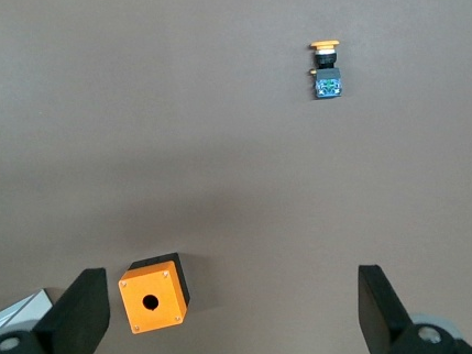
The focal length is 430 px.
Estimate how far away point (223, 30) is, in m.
0.601
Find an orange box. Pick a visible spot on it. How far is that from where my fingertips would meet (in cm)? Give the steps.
Where the fingertips would meet: pixel (233, 274), depth ≈ 16.4 cm
Orange box: pixel (152, 287), depth ≈ 57.2 cm
Forward = object depth − fingertip depth = 57.2 − 16.4 = 40.8 cm
Right of the fingertips ≈ -13.6 cm
Down from the fingertips ≈ 16.7 cm
Straight-line distance = √(forward² + right² + down²) = √(40.8² + (-13.6)² + 16.7²) = 46.1 cm
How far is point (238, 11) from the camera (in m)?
0.599
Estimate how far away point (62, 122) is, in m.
0.617
